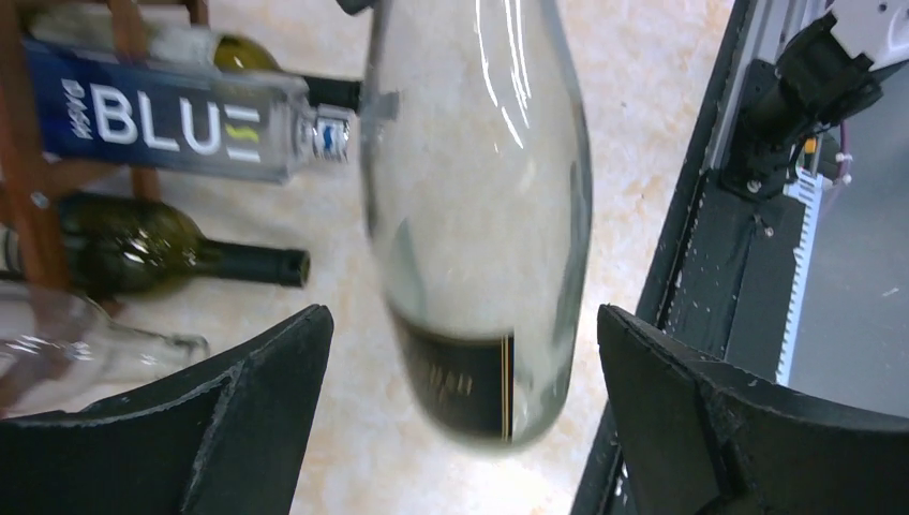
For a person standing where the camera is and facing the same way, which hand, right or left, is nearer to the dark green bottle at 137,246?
Left

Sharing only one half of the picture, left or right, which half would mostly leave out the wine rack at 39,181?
Right

